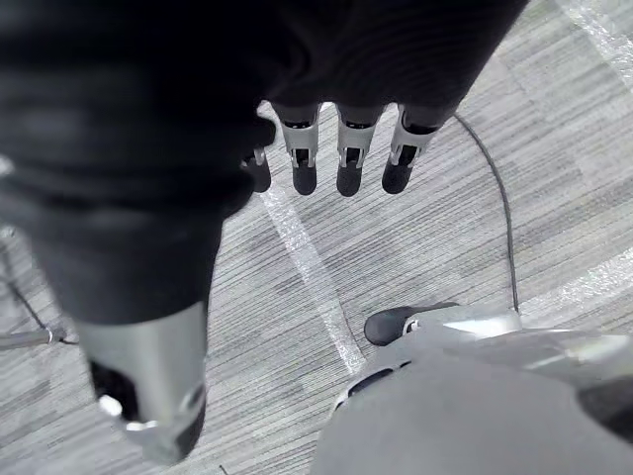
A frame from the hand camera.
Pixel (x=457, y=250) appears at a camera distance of 0.557 meters.
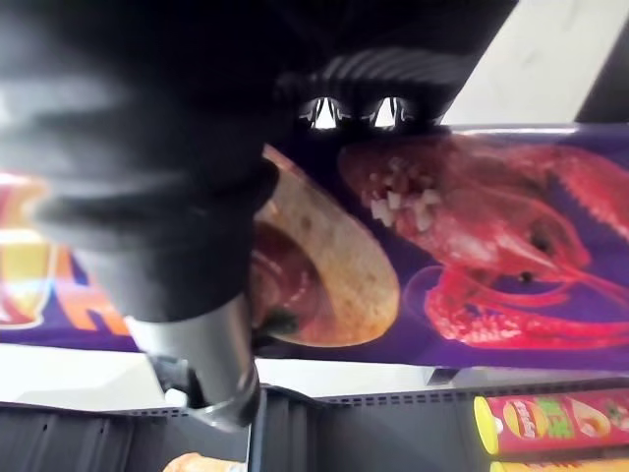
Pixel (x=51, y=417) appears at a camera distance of 0.400 meters.
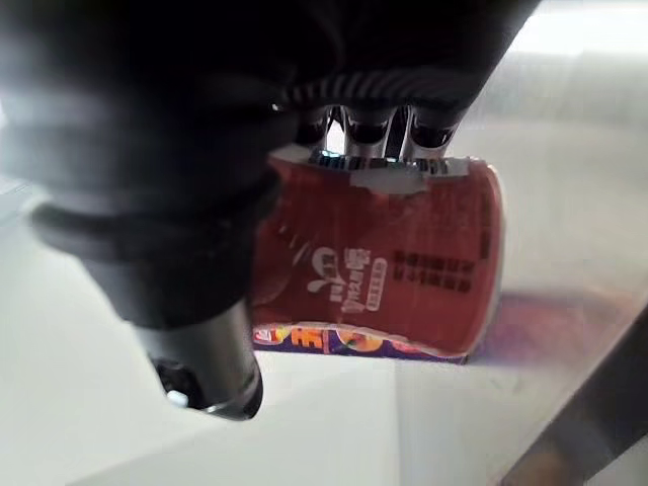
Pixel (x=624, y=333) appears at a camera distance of 0.130 meters.
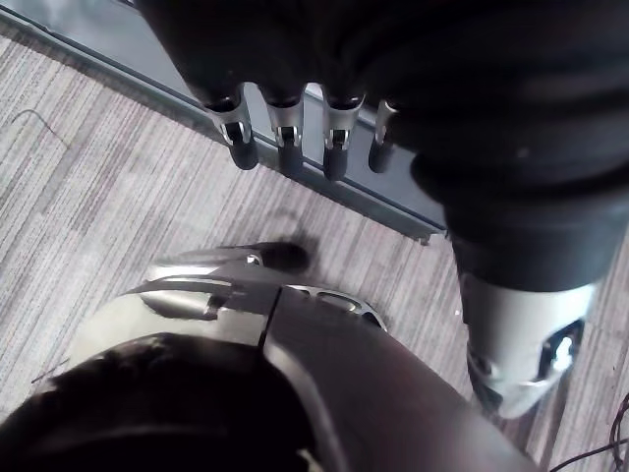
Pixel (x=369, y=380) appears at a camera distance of 0.114 meters.
